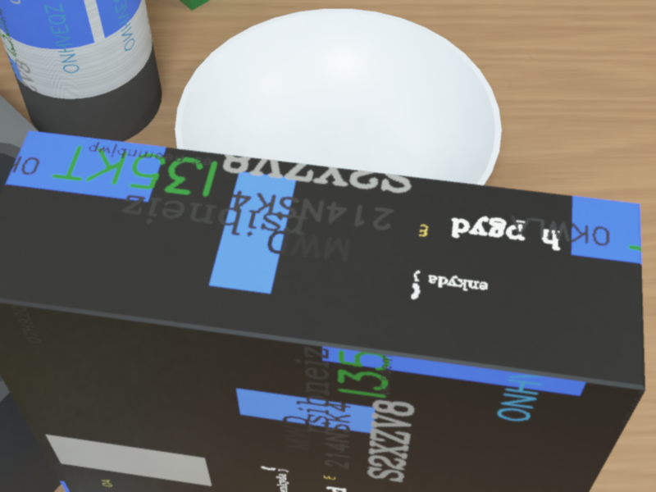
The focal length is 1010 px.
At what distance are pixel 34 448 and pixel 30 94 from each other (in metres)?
0.21

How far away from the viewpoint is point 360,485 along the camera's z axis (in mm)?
311

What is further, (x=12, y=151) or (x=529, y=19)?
(x=529, y=19)

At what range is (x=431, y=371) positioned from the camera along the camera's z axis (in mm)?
246

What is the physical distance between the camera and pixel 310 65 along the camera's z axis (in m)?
0.57

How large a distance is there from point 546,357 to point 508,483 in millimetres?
66

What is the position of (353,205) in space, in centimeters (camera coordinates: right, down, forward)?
(0.7, -1.1, 26.8)

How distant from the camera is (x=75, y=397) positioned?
29.1 cm

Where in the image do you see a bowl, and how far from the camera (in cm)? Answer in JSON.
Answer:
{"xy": [344, 98], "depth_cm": 56.9}

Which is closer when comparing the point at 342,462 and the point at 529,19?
the point at 342,462

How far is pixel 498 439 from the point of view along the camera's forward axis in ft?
0.89

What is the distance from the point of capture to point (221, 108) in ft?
1.78

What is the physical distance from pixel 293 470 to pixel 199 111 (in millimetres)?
268

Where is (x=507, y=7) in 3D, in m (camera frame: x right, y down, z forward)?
(0.110, -0.147, 0.620)

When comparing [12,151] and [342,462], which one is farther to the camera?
[12,151]

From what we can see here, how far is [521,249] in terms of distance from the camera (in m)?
0.26

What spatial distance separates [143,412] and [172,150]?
3.01 inches

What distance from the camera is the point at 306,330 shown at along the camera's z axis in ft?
0.81
